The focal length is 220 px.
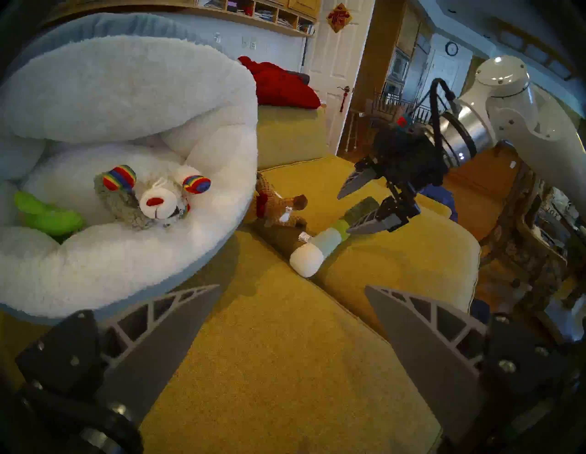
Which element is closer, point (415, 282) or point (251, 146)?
point (251, 146)

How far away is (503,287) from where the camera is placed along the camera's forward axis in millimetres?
1493

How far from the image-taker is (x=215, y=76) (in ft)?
0.967

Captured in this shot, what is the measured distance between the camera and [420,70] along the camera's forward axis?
12.010ft

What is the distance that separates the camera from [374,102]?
3.067 metres

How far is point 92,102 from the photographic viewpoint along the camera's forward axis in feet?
0.658

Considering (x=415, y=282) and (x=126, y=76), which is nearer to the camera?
(x=126, y=76)

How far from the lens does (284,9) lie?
1.650 m

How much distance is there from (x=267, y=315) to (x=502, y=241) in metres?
1.561

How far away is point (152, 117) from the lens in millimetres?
282

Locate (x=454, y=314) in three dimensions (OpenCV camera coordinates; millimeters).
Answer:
(53, 29, 66)

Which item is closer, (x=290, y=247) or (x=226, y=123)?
(x=226, y=123)

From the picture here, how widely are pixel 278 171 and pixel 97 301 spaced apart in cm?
60.7

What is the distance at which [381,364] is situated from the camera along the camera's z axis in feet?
0.925

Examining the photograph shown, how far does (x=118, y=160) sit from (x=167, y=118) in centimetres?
13.3

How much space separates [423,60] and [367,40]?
1503 millimetres

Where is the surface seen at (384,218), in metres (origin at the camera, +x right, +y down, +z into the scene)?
(0.125, -0.012, 0.295)

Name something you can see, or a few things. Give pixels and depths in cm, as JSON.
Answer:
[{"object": "grey plush", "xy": [124, 202], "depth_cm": 26.3}]
